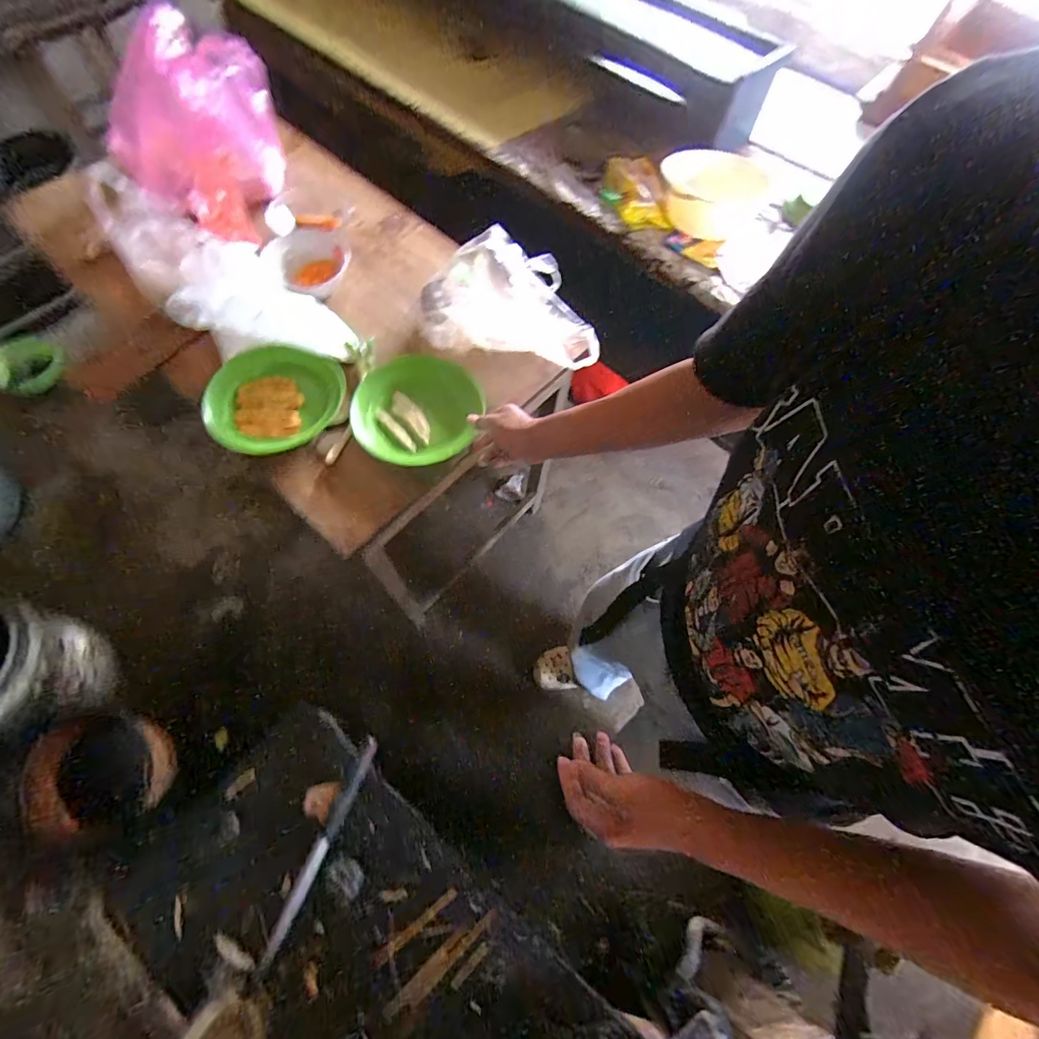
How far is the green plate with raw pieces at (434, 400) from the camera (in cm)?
77.3
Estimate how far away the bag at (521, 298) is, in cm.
83.0
